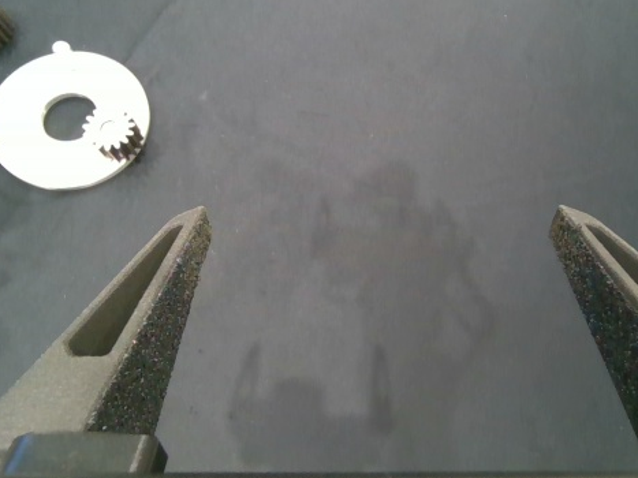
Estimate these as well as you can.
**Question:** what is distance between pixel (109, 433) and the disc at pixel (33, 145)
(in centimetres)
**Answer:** 42.3

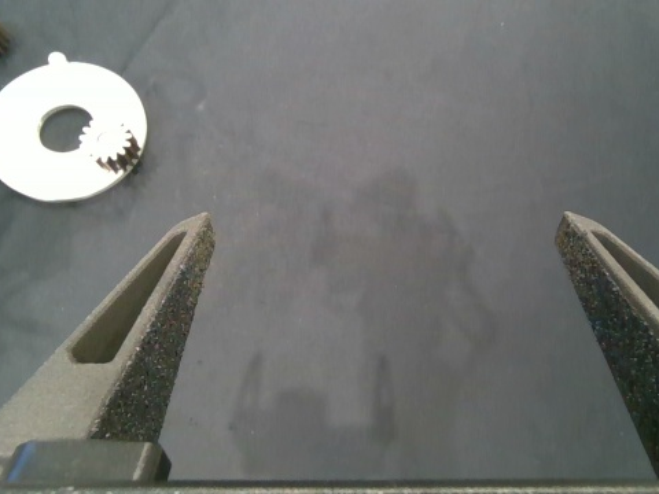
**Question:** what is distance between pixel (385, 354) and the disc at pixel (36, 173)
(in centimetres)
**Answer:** 34.6

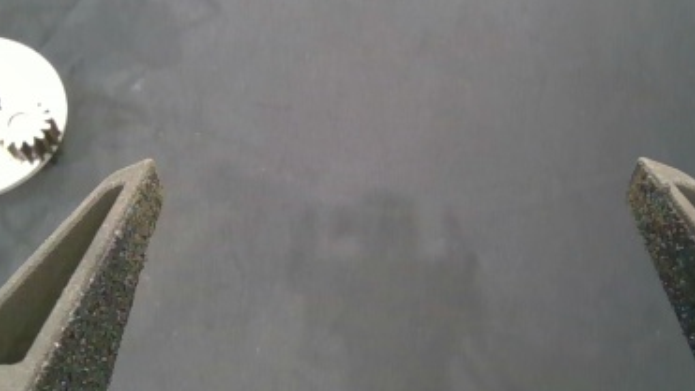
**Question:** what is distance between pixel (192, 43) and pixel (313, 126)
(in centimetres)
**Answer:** 12.5

